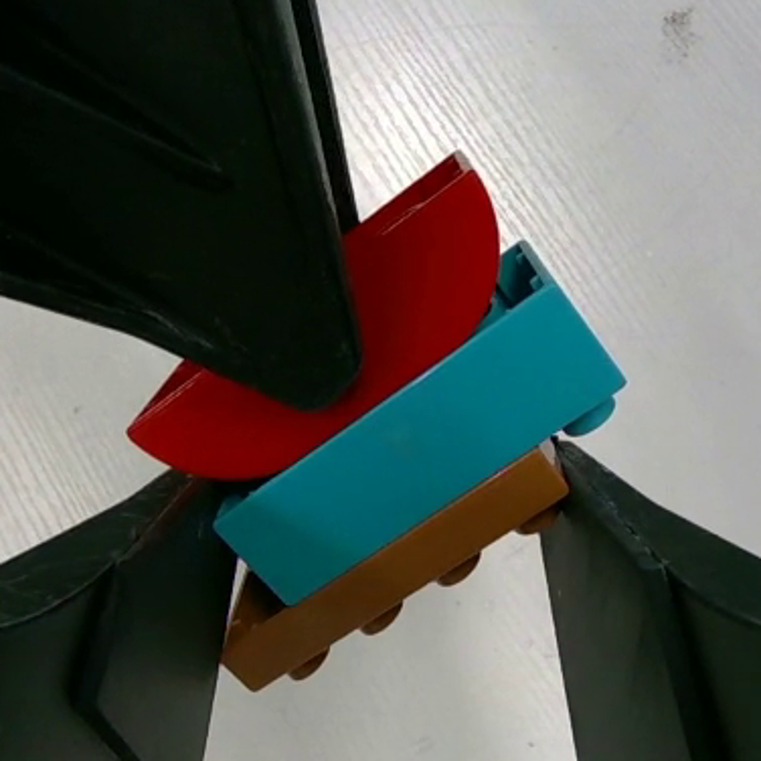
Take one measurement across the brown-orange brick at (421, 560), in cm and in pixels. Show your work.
Physical size: about 5.9 cm
Opposite edges: (223, 648), (560, 500)
Size in pixels = sqrt((560 - 223)^2 + (648 - 500)^2) = 368 px
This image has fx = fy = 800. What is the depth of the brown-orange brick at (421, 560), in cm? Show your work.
Depth = focal length * physical size / size in pixels = 800 * 5.9 / 368 = 12.8 cm
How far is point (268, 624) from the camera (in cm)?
12.7
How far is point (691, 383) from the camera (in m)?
0.278
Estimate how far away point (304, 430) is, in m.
0.118
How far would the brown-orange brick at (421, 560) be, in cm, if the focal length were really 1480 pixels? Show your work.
Depth = focal length * physical size / size in pixels = 1480 * 5.9 / 368 = 23.7 cm
